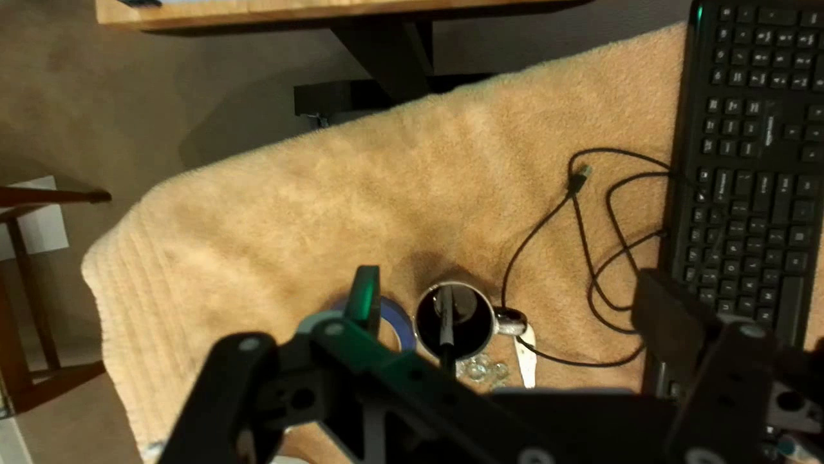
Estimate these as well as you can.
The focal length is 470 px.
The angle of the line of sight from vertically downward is 9°.
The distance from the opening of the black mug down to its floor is 7.9 centimeters.
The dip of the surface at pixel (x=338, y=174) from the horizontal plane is 0°.
